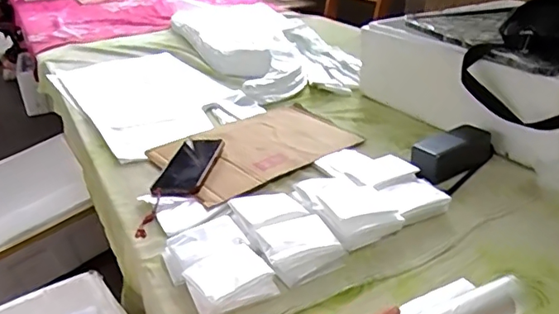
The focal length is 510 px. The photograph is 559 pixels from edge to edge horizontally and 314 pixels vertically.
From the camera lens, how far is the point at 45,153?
1635mm

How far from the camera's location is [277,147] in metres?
0.885

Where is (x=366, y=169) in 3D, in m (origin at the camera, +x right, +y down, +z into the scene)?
(0.129, 0.019, 0.754)

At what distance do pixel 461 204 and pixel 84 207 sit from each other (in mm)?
1109

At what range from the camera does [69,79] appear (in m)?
1.346

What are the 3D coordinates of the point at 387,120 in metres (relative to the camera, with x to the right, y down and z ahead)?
(0.210, -0.072, 0.991)

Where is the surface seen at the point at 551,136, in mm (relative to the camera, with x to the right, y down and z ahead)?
(394, -29, 739)

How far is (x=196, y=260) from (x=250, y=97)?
22.51 inches

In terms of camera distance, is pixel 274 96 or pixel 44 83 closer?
pixel 274 96

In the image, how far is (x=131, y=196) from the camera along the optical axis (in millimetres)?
776

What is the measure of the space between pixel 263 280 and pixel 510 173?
45.2 centimetres

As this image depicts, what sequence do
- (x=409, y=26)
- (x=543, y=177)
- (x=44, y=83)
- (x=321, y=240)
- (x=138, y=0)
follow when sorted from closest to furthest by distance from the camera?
(x=321, y=240), (x=543, y=177), (x=409, y=26), (x=44, y=83), (x=138, y=0)

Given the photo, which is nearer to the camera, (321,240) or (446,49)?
(321,240)

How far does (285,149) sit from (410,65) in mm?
303

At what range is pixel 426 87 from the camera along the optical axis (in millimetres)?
940

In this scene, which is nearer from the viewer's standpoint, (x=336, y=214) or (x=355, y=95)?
(x=336, y=214)

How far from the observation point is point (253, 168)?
0.826 m

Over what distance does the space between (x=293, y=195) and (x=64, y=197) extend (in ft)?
4.041

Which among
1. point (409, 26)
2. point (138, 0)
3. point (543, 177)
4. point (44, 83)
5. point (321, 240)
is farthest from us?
point (138, 0)

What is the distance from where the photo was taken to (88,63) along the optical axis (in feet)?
4.734

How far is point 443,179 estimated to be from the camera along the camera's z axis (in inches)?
30.23

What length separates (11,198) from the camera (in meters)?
1.633

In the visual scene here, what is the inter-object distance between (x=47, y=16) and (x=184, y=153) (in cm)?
177.4
